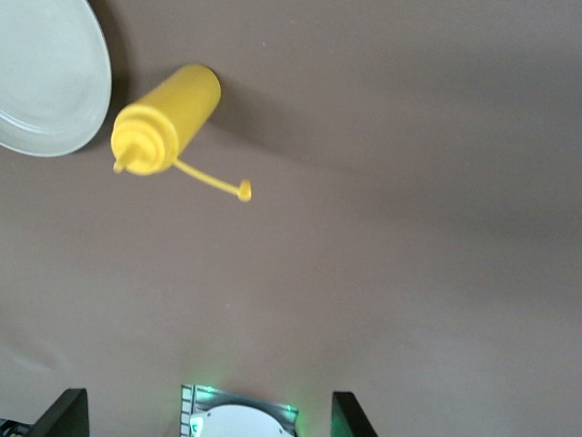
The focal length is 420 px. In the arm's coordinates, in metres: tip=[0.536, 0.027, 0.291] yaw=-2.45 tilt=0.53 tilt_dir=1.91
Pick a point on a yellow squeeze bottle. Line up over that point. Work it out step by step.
Yellow squeeze bottle: at (158, 125)
Where the gripper would land: (287, 138)
Error right in the image ≈ -0.076 m
Error up in the image ≈ 0.053 m
Image right, in the arm's axes = (cos(yaw), sin(yaw)) = (cos(-2.45), sin(-2.45)) = (-0.770, -0.638)
Image up, in the arm's axes = (-sin(yaw), cos(yaw)) = (0.638, -0.770)
Move = error right × image right + error up × image up = -0.076 × (-0.770, -0.638) + 0.053 × (0.638, -0.770) = (0.092, 0.008) m
New position = tip + move = (0.536, 0.027) + (0.092, 0.008) = (0.628, 0.035) m
Length of the move = √(0.092² + 0.008²) = 0.092 m
Lined up to begin with (within 0.02 m)? 0.092 ≥ 0.02, so no
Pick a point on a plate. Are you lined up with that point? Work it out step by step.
Plate: at (17, 59)
Where the gripper would land: (287, 138)
Error right in the image ≈ -0.267 m
Error up in the image ≈ 0.065 m
Image right, in the arm's axes = (cos(yaw), sin(yaw)) = (cos(-2.45), sin(-2.45)) = (-0.770, -0.638)
Image up, in the arm's axes = (-sin(yaw), cos(yaw)) = (0.638, -0.770)
Move = error right × image right + error up × image up = -0.267 × (-0.770, -0.638) + 0.065 × (0.638, -0.770) = (0.247, 0.120) m
New position = tip + move = (0.536, 0.027) + (0.247, 0.120) = (0.783, 0.147) m
Length of the move = √(0.247² + 0.120²) = 0.275 m
Lined up (within 0.02 m)? 0.275 ≥ 0.02, so no
